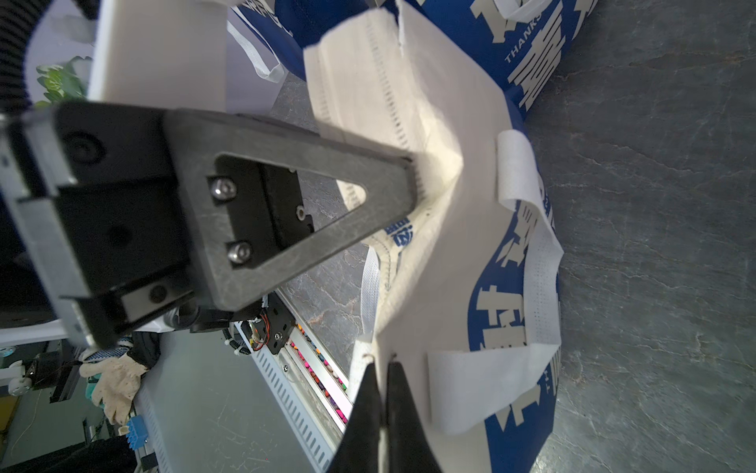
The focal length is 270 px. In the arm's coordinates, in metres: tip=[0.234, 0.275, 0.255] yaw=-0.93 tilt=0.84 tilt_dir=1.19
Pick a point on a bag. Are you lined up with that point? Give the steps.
Bag: at (400, 92)
Where the gripper would land if lowered vertically: (490, 324)
Gap right in the image ≈ 0.019 m (as if seen from straight overhead; perspective puts the point's pixel left of the landing spot)
Gap up in the image ≈ 0.088 m
Image right, in the arm's axes = (cos(yaw), sin(yaw)) = (cos(-0.93), sin(-0.93)) = (0.598, -0.802)
Image up, in the arm's axes = (-sin(yaw), cos(yaw)) = (0.802, 0.598)
Move = gap right × image right + gap up × image up = 0.019 × (0.598, -0.802) + 0.088 × (0.802, 0.598) = (0.082, 0.037) m
Target = tip + move = (0.234, 0.275) + (0.082, 0.037) = (0.316, 0.312) m
Length of the move = √(0.082² + 0.037²) = 0.090 m
Lined up (within 0.02 m)? 0.090 ≥ 0.02, so no
